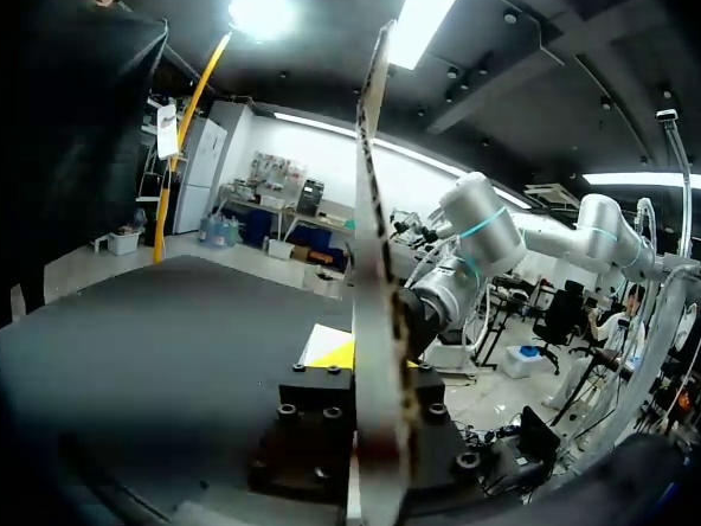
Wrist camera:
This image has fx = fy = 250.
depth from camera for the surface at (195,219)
~374.2 cm
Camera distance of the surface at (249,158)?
~446.3 cm
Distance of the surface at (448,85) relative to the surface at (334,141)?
~243.3 cm
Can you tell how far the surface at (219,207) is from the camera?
~408.4 cm
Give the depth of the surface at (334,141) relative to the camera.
~445.8 cm
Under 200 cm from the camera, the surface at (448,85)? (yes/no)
no
